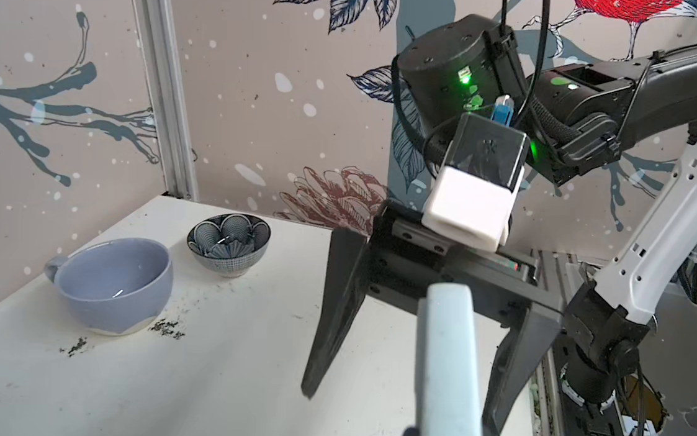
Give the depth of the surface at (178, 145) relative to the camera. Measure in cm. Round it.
roughly 91 centimetres
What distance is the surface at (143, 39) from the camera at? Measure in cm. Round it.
roughly 81 centimetres
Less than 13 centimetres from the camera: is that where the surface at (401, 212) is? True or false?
false
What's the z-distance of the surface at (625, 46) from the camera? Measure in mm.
roughly 561 millimetres
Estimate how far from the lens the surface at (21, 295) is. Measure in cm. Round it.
roughly 68 centimetres
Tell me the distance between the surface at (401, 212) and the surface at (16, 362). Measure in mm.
roughly 546 millimetres
